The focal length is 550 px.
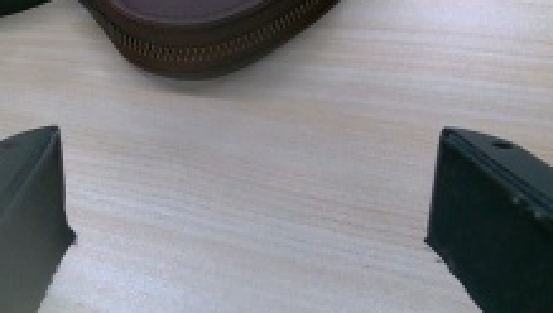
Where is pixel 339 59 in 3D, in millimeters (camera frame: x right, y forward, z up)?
(21, 196, 34)

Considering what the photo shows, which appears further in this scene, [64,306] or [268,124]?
[268,124]

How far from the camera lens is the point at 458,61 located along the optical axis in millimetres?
194

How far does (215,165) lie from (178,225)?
2.3 cm

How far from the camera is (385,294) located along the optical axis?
0.500 feet

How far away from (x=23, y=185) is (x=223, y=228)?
9.1 centimetres

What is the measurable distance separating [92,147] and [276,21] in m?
0.08

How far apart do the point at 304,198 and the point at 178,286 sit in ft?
0.15

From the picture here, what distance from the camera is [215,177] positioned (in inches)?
6.76

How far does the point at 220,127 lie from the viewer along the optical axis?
18.2cm

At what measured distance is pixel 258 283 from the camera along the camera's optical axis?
0.15m

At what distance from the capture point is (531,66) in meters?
0.19

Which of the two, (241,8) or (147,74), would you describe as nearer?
(241,8)

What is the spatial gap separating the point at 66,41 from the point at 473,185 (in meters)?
0.17

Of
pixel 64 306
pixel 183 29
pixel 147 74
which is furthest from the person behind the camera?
pixel 147 74

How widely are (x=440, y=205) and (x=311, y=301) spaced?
0.06m

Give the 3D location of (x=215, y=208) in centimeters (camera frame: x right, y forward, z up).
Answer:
(-1.9, 16.6, -1.6)

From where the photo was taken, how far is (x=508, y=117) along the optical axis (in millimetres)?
182

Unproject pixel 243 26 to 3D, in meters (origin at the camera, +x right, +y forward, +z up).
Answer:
(-0.011, 0.178, 0.042)

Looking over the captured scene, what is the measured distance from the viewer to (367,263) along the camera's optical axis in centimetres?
15.7

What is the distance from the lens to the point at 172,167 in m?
0.17

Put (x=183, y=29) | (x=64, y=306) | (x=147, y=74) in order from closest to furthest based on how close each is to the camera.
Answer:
(x=64, y=306) → (x=183, y=29) → (x=147, y=74)

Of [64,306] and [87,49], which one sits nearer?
[64,306]
